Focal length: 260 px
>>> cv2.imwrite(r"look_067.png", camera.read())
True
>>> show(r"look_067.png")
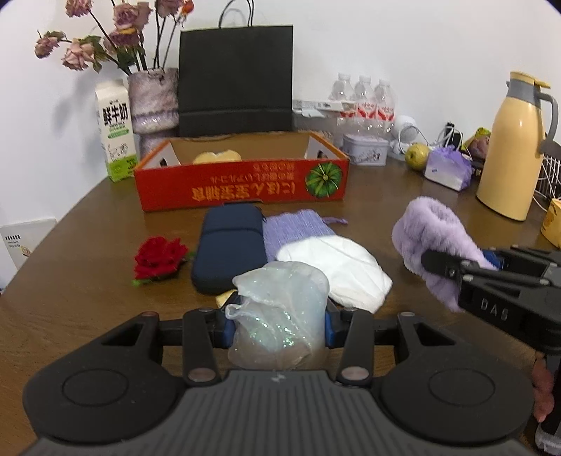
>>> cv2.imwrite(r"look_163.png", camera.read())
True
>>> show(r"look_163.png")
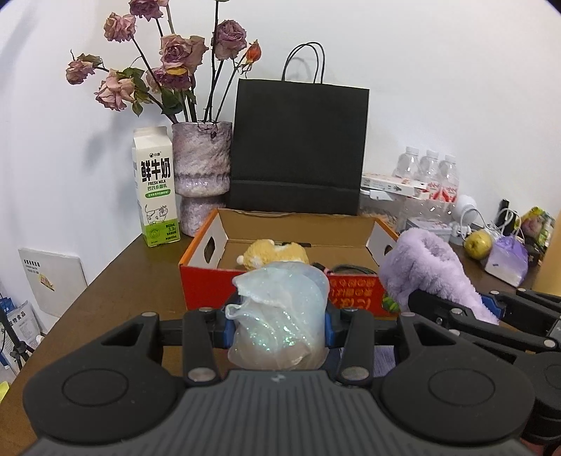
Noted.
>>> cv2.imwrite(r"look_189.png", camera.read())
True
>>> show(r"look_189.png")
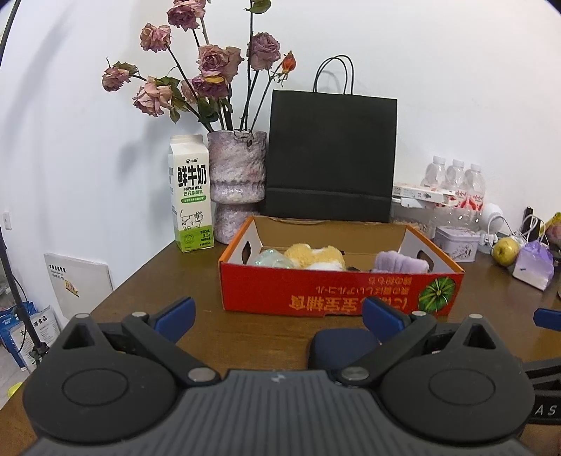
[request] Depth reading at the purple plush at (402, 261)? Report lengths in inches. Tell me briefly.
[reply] It's roughly 13.3in from the lens.
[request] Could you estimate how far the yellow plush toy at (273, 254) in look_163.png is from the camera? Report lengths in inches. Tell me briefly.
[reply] It's about 15.2in away.
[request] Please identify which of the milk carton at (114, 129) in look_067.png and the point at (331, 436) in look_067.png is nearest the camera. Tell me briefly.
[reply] The point at (331, 436) in look_067.png, it seems.
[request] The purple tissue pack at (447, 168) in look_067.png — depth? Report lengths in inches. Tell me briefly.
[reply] It's 19.7in away.
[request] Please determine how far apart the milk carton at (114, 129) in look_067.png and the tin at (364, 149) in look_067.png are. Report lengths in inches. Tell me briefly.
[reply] Close to 23.1in.
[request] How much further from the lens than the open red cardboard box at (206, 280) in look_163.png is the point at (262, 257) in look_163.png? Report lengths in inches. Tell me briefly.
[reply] The gap is 3.3in.
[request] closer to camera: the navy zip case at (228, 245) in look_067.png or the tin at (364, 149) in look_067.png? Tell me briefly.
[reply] It looks like the navy zip case is nearer.
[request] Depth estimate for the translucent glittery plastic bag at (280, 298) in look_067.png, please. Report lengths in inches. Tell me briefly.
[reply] I'd estimate 4.6in.
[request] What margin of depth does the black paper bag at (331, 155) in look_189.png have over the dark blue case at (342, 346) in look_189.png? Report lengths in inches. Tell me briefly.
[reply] 10.1in, approximately.
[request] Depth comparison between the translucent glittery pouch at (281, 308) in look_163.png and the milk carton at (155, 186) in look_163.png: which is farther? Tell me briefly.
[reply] The milk carton is more distant.
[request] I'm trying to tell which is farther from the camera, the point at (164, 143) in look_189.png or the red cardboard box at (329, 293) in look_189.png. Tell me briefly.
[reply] Looks like the point at (164, 143) in look_189.png.
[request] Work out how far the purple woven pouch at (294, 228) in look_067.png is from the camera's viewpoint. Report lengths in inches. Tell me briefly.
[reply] Looks like 12.9in.
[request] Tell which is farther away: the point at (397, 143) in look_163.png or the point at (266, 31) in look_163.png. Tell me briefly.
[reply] The point at (397, 143) in look_163.png is more distant.
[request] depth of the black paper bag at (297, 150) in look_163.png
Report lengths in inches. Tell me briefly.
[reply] 19.0in or so.
